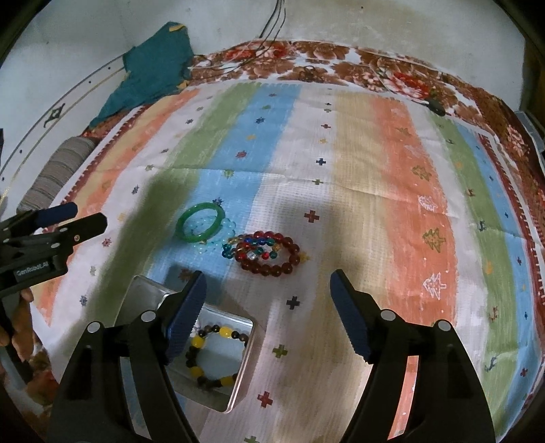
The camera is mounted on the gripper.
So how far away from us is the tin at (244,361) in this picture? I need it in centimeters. 14 cm.
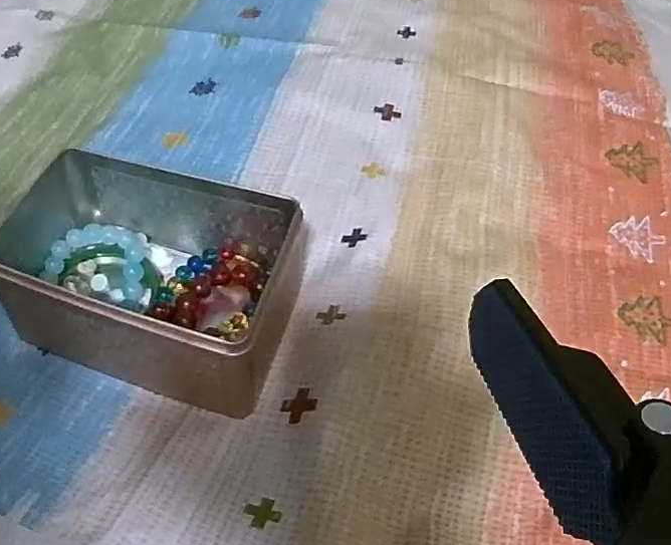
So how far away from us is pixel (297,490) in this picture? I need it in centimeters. 27 cm.
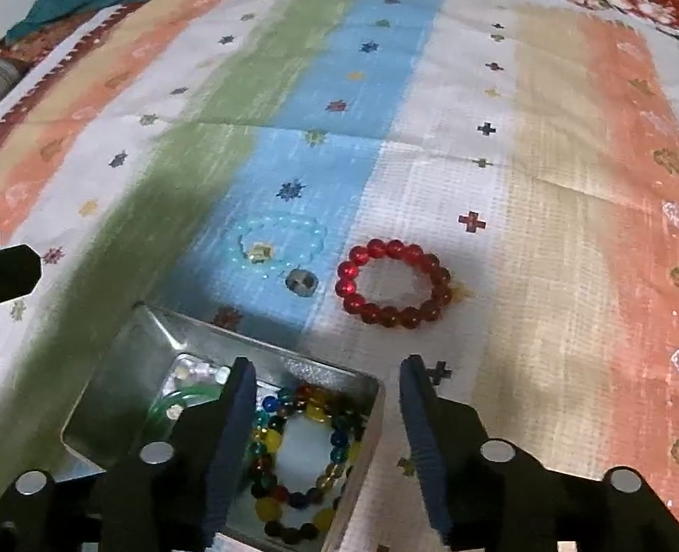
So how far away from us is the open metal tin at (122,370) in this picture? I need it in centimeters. 22 cm.
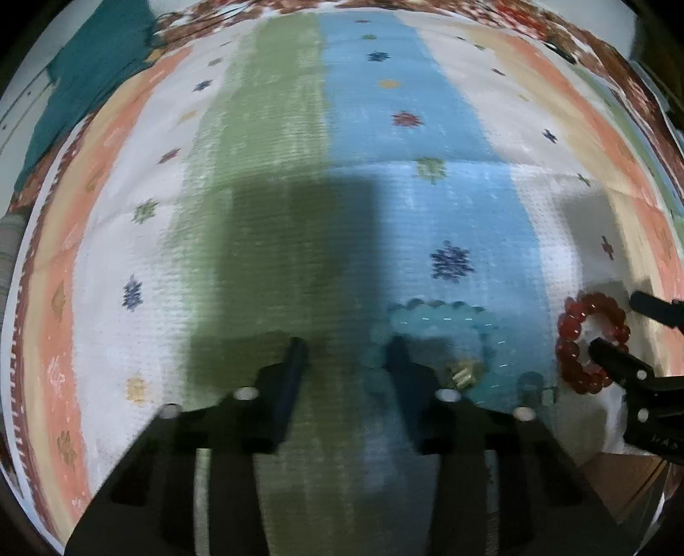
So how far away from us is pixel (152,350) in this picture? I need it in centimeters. 11 cm.
